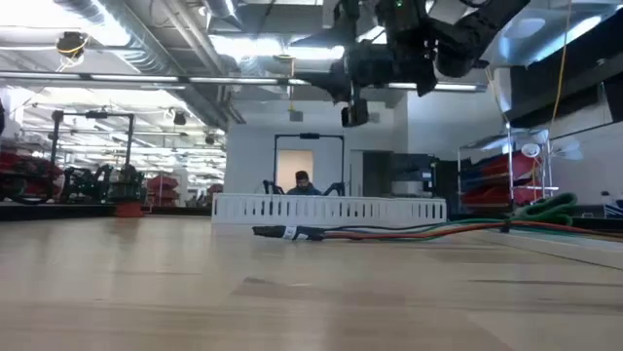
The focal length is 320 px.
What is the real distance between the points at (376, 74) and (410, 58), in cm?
5.5
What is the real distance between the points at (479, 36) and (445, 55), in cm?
4.7
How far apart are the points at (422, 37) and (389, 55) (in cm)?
8.3
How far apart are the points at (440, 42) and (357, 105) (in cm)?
14.9
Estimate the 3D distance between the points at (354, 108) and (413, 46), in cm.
14.0
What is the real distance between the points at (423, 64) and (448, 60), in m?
0.03
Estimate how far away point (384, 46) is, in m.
0.45
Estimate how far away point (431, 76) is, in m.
0.47
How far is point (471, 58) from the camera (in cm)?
44.3
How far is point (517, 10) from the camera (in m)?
0.45
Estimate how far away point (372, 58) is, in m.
0.44
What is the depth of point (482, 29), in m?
0.43
